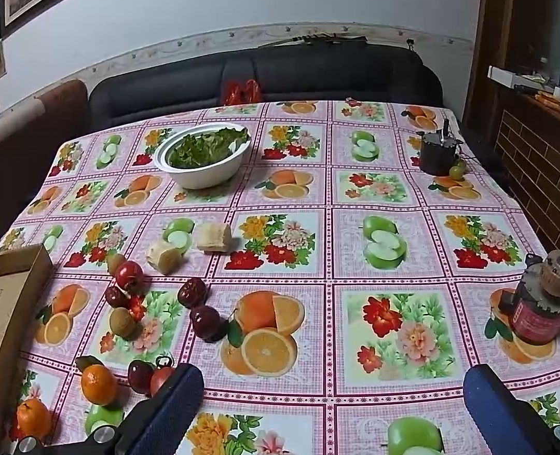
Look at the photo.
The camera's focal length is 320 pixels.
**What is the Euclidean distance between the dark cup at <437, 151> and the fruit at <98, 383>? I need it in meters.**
That's roughly 0.504 m.

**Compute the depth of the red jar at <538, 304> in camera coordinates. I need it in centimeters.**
Somewhere near 18.6 cm.

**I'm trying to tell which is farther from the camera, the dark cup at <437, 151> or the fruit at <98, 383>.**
Farther: the dark cup

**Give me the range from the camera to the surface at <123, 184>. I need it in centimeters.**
I'd say 50.8 cm.

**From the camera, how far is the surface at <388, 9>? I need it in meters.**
It's roughly 1.345 m from the lens.

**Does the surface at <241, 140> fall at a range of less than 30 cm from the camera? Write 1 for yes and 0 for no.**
0

